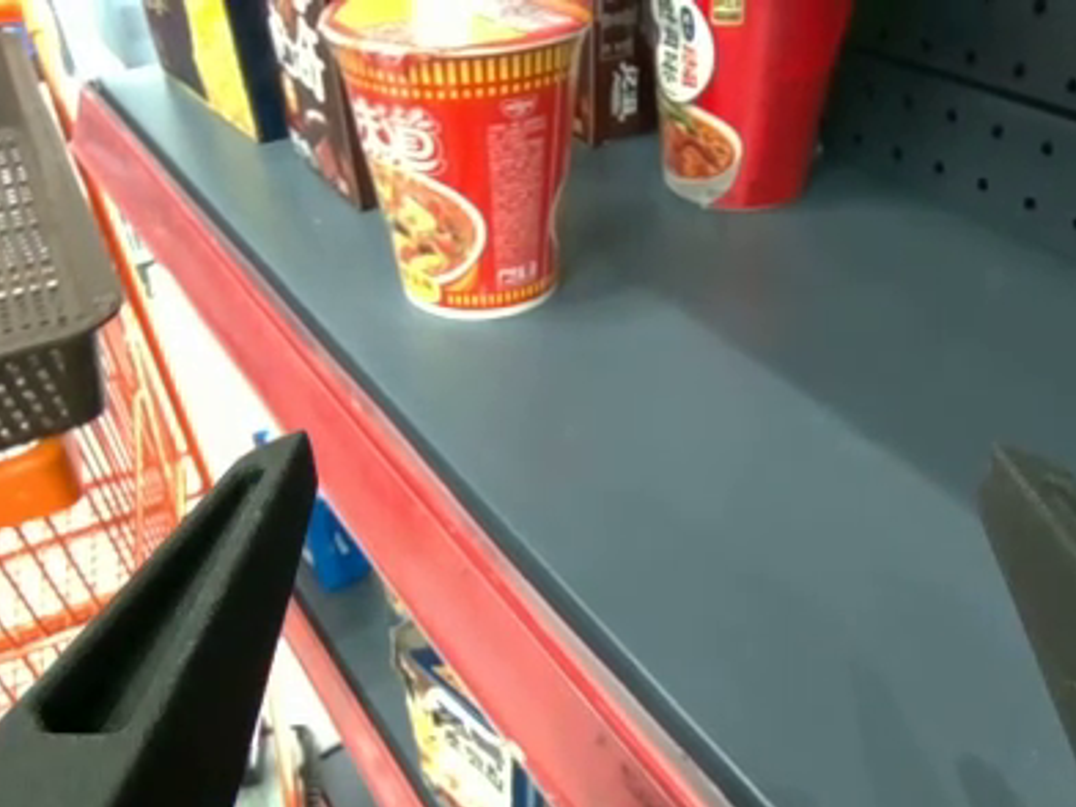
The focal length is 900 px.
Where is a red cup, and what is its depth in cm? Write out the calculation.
Location: (745, 100)
Edge pixels: (660, 105), (824, 105)
Size in the image = 824 - 660 = 164 px
True size ≈ 7.9 cm
Depth = focal length · true size / size in the image = 900 · 7.9 / 164 = 43.4 cm
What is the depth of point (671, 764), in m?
0.22
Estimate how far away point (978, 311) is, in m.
0.38
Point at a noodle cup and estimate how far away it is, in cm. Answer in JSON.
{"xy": [462, 152], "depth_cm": 32.7}
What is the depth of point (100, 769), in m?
0.07
